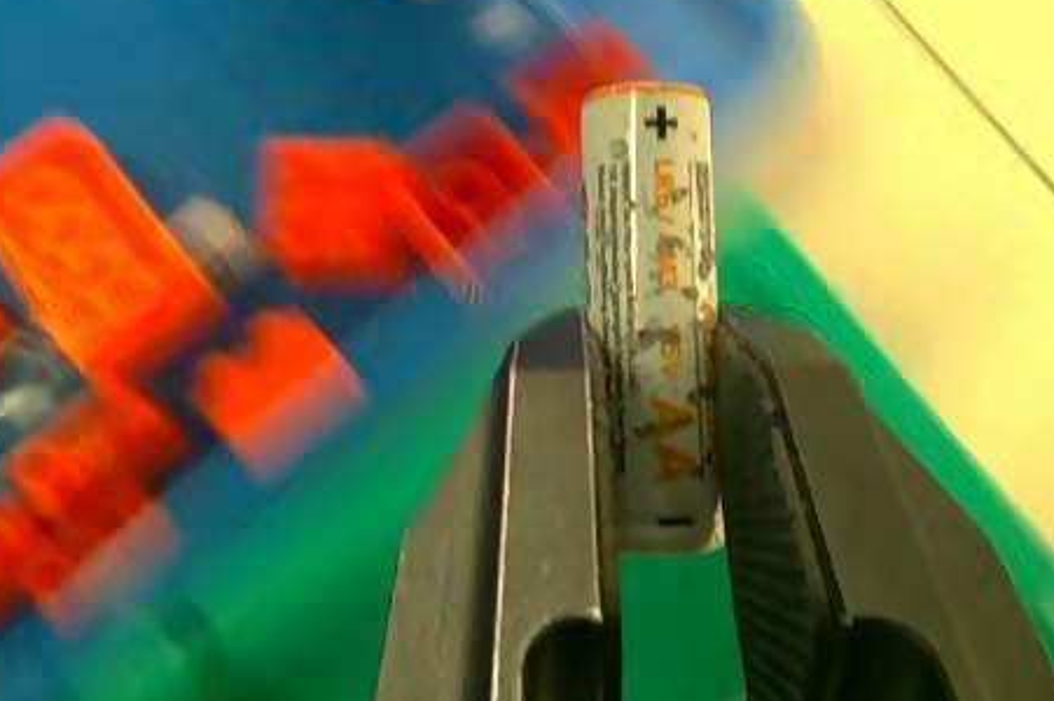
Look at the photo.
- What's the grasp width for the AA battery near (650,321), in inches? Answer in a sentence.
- The AA battery near (650,321) is approximately 0.5 inches in width.
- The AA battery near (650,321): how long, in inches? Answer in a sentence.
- Taking its longest dimension, the AA battery near (650,321) measures about 1.9 inches.
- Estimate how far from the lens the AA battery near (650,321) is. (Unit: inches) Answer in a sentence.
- The AA battery near (650,321) appears at a camera distance of 3.6 inches.
